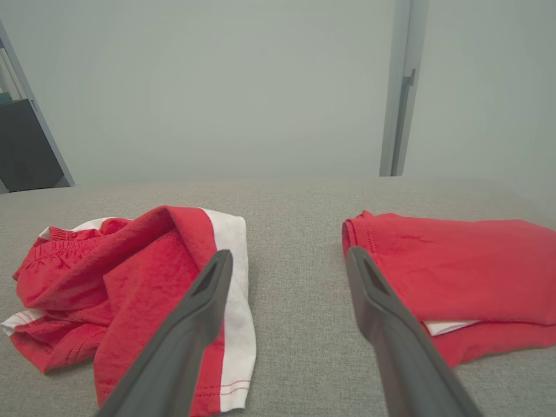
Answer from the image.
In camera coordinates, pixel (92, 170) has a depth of 92.6 centimetres.
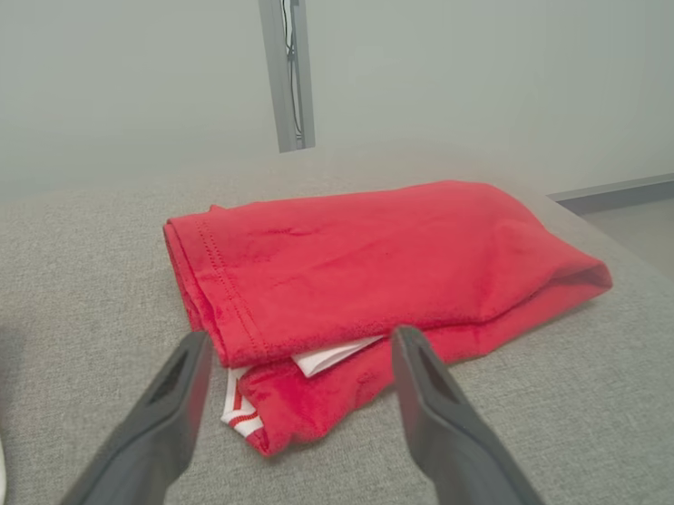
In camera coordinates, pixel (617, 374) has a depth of 21.5 centimetres.
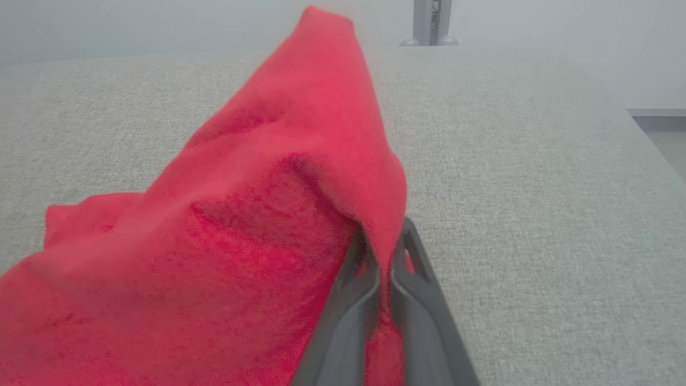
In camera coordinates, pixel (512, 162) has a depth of 23.7 centimetres.
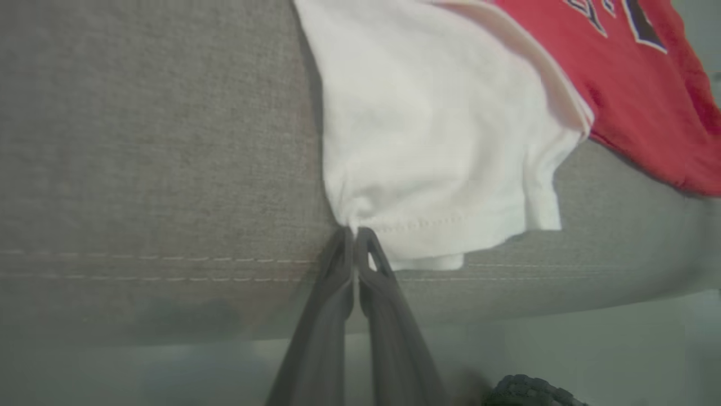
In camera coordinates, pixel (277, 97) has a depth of 8.6 centimetres.
